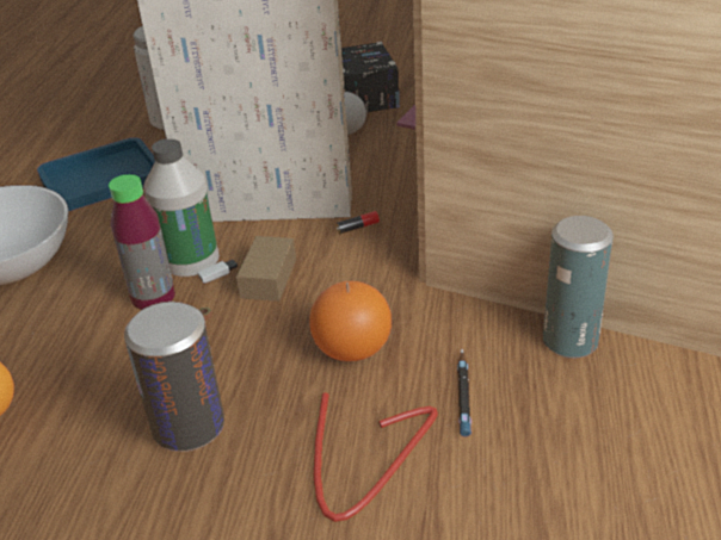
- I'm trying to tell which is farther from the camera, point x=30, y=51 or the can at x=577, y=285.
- Point x=30, y=51
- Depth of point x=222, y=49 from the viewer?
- 95.5 centimeters
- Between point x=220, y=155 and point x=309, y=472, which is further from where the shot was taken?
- Point x=220, y=155
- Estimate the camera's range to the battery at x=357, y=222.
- 105.0 centimeters
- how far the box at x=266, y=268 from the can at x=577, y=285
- 32.7 centimeters
